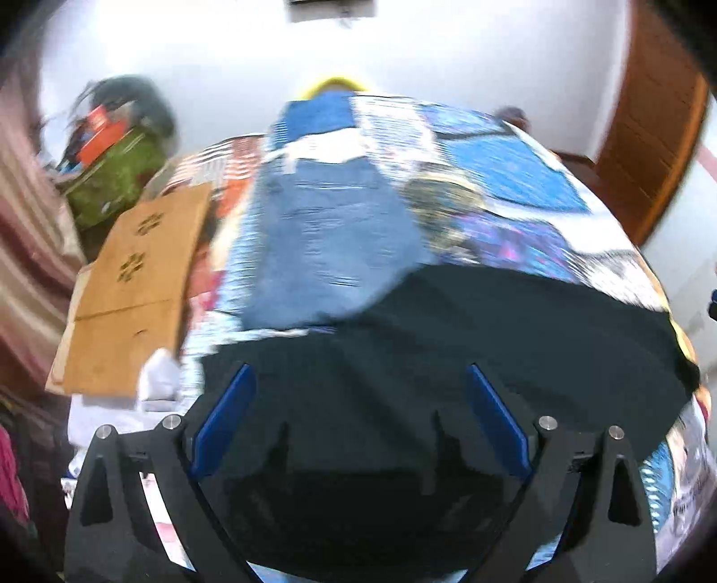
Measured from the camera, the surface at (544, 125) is 138.4cm away.
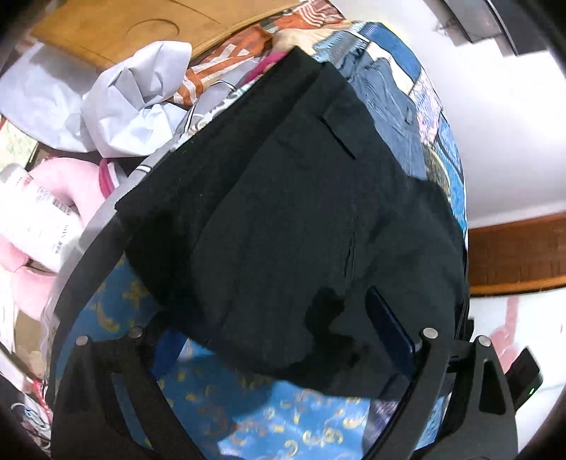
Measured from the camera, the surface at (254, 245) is 10.5cm away.
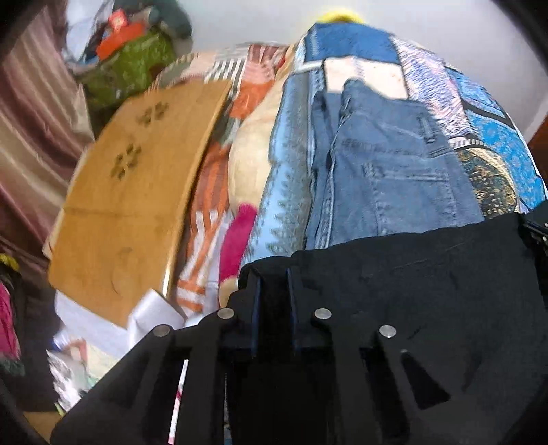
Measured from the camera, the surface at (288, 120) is 29.8cm away.
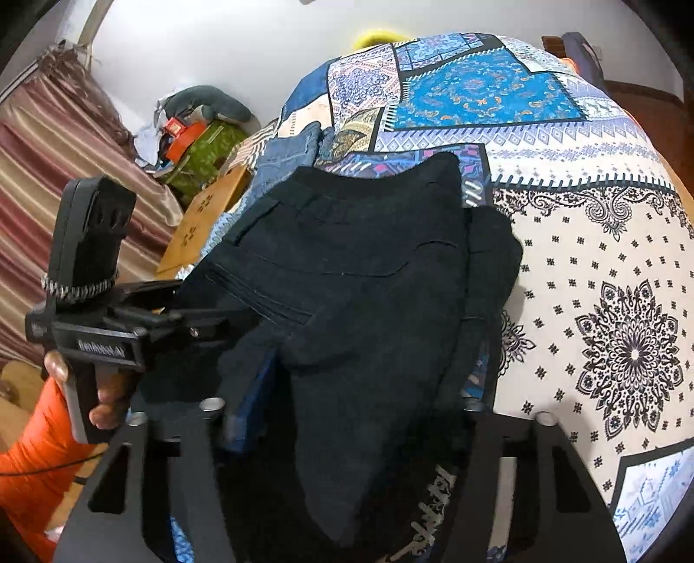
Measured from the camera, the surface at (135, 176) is 126.0cm away.
